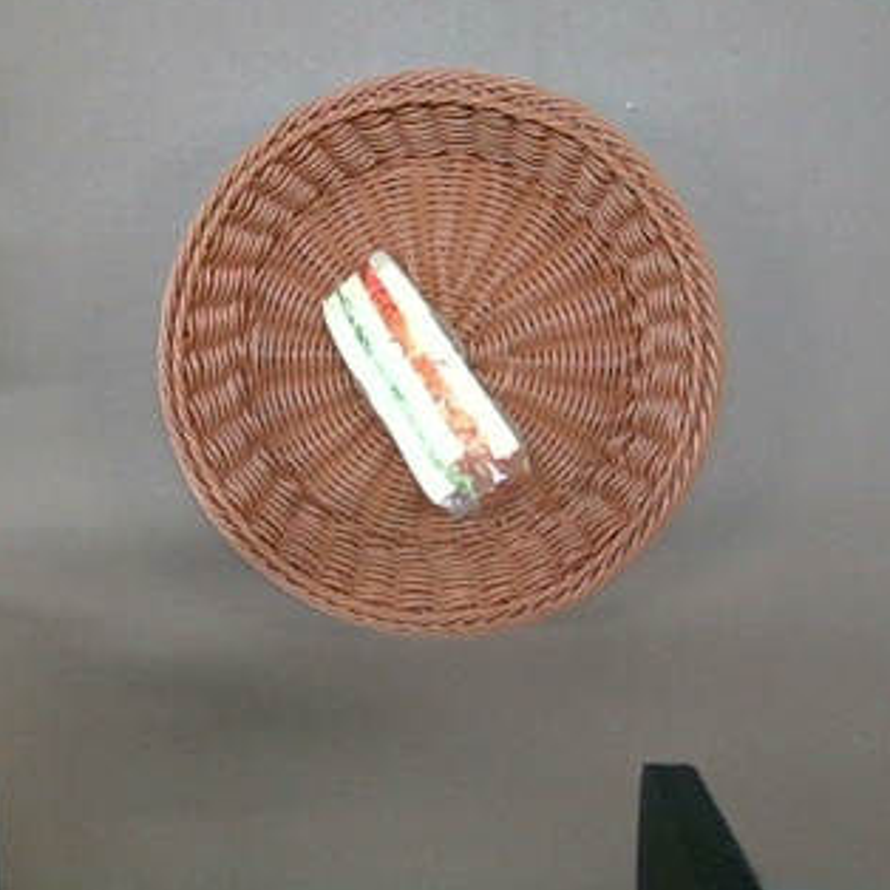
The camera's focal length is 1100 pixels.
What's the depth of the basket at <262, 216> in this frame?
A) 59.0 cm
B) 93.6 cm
A) 59.0 cm
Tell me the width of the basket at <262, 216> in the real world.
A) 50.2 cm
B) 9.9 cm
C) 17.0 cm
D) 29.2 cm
D) 29.2 cm
